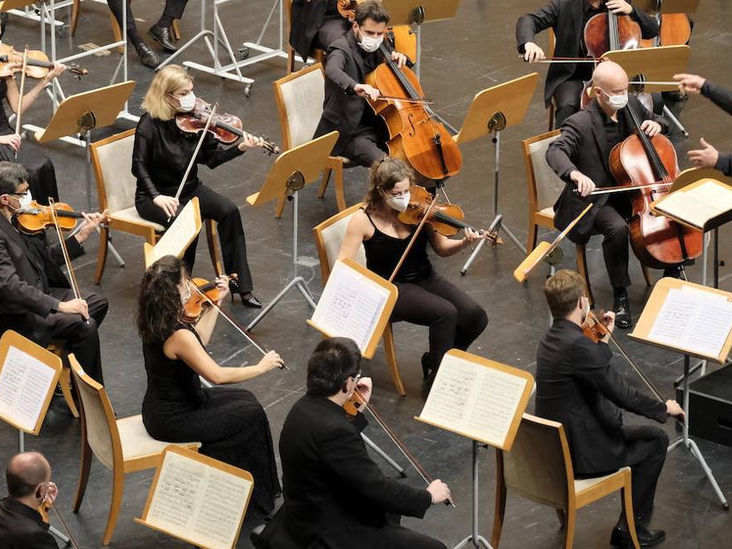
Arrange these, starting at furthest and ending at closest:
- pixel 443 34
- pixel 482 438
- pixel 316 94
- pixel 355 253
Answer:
pixel 443 34, pixel 316 94, pixel 355 253, pixel 482 438

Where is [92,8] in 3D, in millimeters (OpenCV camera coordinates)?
(-1973, -1923, 25223)

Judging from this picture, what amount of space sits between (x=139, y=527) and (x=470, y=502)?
1.36 metres

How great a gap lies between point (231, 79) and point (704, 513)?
9409mm

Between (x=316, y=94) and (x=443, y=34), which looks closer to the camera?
(x=316, y=94)

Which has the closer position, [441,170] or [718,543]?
[718,543]

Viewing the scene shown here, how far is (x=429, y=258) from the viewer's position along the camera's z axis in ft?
55.8

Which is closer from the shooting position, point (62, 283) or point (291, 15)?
point (62, 283)

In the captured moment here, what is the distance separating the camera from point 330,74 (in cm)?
1852

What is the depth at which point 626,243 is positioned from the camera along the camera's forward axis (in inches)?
677

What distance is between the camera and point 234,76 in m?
22.9

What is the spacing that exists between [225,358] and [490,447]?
1.99m

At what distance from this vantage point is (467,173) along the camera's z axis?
805 inches

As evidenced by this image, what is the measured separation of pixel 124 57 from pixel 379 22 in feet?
11.7

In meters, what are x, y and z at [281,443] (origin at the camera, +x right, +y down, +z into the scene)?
(-0.29, 0.58, 12.03)

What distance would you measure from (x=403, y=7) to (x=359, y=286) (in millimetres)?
5991

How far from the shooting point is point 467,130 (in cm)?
1784

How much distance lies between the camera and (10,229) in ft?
50.7

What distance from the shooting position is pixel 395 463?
14.7 metres

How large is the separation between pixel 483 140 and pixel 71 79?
10.3ft

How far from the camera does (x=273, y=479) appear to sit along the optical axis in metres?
14.3

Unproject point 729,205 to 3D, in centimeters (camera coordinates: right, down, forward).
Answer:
(166, -32, 1591)

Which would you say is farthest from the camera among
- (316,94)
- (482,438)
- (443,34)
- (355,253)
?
(443,34)
